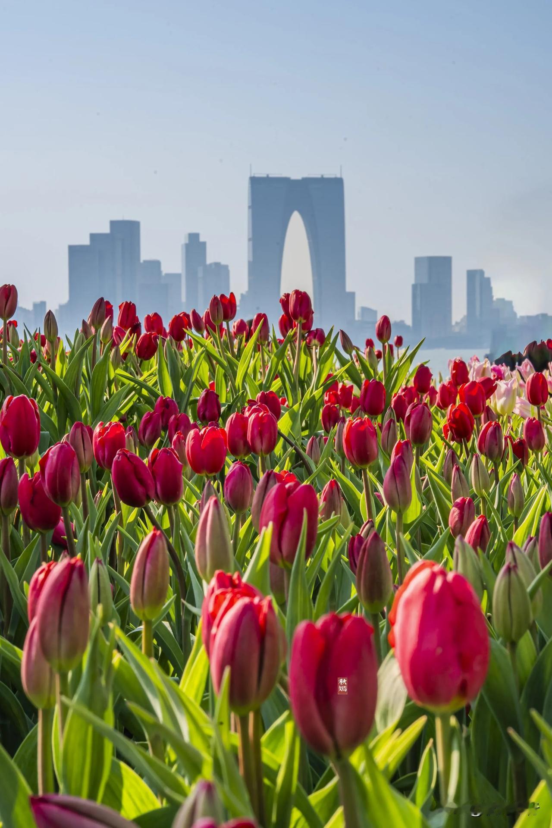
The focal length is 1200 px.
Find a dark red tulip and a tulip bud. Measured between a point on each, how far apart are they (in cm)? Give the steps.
Dark red tulip: at (334, 682), depth ≈ 54.0 cm
Tulip bud: at (64, 614), depth ≈ 63.9 cm
Gap across the image ≈ 14.0 cm
Depth gap = 63.9 − 54.0 = 9.9 cm
Distance = √(gap across the image² + depth gap²) = √(14.0² + 9.9²) = 17.1 cm
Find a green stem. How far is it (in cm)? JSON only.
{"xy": [246, 760], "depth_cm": 59.9}
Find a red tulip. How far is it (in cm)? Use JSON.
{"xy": [447, 636], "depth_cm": 56.0}
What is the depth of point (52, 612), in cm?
63.7
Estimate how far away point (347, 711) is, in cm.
54.3
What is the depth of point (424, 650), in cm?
56.5
